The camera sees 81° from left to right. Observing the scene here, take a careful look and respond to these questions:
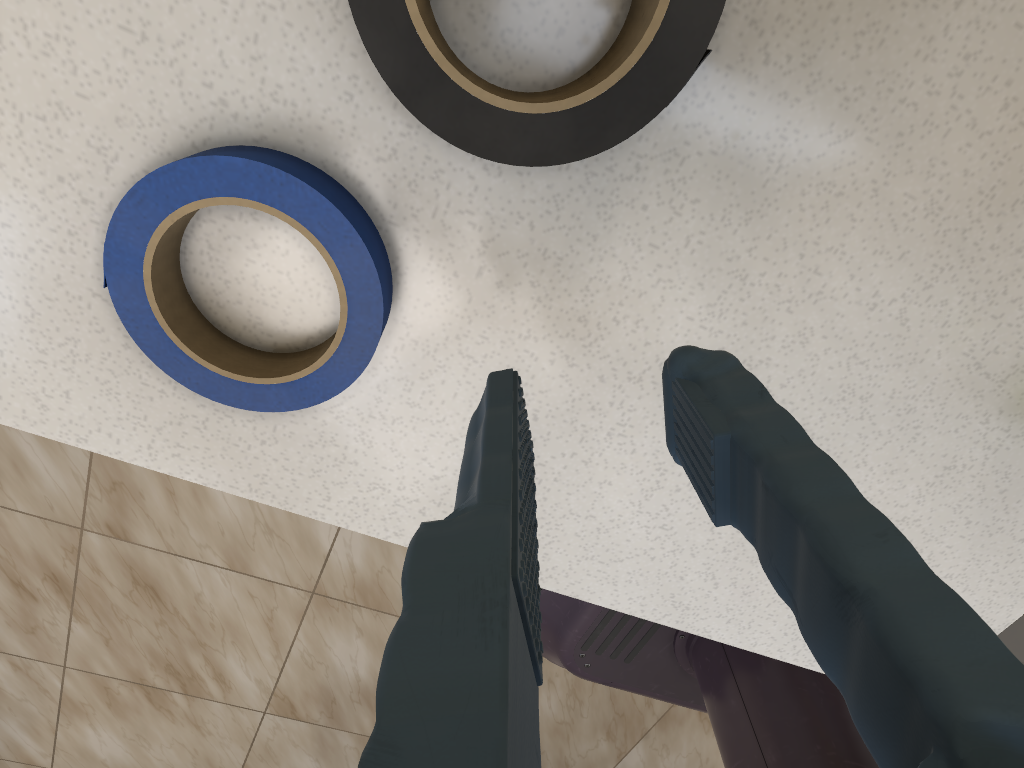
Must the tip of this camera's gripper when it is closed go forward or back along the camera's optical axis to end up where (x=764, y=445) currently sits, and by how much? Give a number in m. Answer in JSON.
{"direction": "back", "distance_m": 0.063}

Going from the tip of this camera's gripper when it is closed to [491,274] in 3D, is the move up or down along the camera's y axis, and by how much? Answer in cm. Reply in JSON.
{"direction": "up", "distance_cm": 5.9}

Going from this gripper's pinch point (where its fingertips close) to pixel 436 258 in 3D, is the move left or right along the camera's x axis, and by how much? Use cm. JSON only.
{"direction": "left", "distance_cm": 3.9}

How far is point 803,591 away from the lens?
123mm

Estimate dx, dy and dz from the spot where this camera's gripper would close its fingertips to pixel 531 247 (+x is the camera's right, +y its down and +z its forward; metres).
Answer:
(0.003, -0.070, 0.063)

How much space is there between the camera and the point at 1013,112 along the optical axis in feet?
0.793

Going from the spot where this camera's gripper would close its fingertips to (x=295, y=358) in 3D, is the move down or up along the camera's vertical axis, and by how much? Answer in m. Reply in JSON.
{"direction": "up", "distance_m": 0.022}

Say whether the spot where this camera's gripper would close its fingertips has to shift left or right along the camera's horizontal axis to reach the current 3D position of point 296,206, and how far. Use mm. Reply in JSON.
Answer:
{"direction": "left", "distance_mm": 88}

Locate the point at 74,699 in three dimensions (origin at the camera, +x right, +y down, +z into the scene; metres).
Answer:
(-0.845, 0.609, 1.160)

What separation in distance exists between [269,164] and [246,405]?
4.30 inches

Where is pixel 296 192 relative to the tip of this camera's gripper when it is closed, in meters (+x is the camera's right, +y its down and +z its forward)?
(-0.087, -0.083, 0.025)

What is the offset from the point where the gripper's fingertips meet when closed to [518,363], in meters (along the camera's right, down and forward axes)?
(-0.002, -0.020, 0.091)

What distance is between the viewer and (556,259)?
0.269 meters

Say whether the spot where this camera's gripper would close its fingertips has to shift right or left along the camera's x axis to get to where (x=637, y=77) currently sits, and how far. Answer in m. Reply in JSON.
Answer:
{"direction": "right", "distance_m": 0.034}

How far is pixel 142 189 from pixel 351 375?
0.106 metres

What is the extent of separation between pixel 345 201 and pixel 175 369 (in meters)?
0.108

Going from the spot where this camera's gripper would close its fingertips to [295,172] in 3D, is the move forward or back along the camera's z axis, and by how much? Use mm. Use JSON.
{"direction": "forward", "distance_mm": 26}

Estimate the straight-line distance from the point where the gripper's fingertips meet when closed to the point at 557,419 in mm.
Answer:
109

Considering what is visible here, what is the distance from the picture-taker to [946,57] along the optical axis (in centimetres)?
23.2

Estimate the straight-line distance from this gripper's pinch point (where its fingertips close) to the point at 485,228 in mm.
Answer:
98
